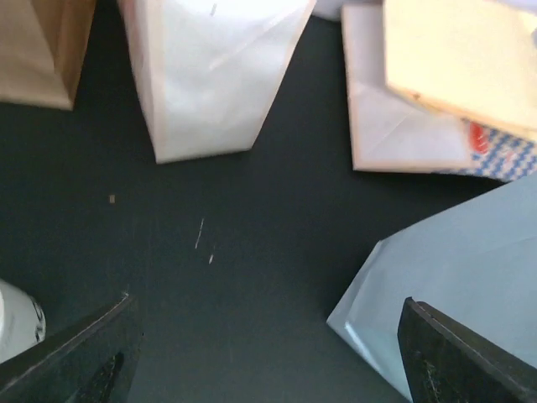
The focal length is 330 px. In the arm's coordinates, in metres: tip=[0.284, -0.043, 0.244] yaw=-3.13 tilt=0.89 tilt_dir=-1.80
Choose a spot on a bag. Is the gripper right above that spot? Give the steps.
Bag: pixel (210, 60)
Going straight down, the gripper lands at: (200, 336)
Error right in the picture ≈ -0.023 m (measured in the arm's xy plane; from this camera angle, the point appears right of the landing spot)
Error up in the picture ≈ 0.184 m
Picture right, in the arm's axes = (cos(yaw), sin(yaw)) = (cos(-3.13), sin(-3.13)) = (-1.000, -0.012)
Picture up, in the arm's axes = (-sin(yaw), cos(yaw)) = (0.012, -1.000)
Move = error right * picture right + error up * picture up = -0.023 * (-1.000, -0.012) + 0.184 * (0.012, -1.000) = (0.025, -0.184) m
New position = tip + move = (0.284, -0.043) + (0.025, -0.184) = (0.309, -0.227) m
Distance to move = sqrt(0.025^2 + (-0.184)^2) = 0.186 m
Lined up (within 0.02 m)? 0.186 >= 0.02, so no
